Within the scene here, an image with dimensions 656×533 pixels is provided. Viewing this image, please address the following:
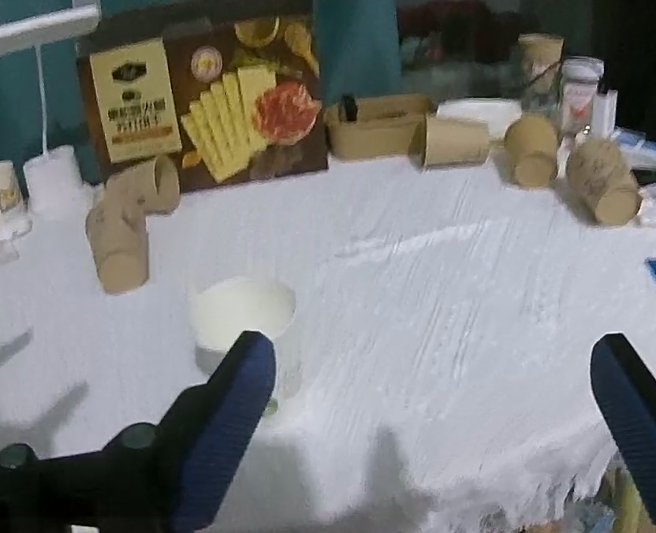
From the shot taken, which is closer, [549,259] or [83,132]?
[549,259]

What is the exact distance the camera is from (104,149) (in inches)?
24.66

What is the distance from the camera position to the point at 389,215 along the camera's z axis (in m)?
0.549

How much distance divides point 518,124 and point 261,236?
351 mm

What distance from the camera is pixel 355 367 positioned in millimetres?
366

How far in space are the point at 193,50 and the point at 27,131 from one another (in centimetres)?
36.3

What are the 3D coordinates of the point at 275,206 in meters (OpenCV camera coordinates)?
(-0.067, -0.073, 0.605)

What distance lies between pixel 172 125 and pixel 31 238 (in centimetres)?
27.2

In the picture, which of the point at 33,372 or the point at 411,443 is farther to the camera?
the point at 33,372

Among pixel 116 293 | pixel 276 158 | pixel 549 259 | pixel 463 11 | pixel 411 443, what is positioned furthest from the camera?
pixel 463 11

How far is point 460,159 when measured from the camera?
0.618m

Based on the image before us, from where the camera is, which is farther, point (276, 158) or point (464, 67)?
point (464, 67)

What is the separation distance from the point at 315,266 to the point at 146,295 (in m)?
0.181

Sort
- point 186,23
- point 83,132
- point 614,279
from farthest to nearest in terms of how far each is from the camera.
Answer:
point 83,132
point 186,23
point 614,279

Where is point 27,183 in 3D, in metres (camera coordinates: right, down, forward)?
(-0.486, -0.110, 0.655)

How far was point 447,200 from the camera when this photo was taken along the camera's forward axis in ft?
1.832

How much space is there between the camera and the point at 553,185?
1.811 feet

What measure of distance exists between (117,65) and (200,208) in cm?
22.7

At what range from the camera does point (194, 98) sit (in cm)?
60.4

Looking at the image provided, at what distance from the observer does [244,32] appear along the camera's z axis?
56.4 cm

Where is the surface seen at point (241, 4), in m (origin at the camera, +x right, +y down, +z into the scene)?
(-0.123, -0.323, 0.545)

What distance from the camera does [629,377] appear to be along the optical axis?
0.269ft

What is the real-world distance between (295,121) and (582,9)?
1.054 meters
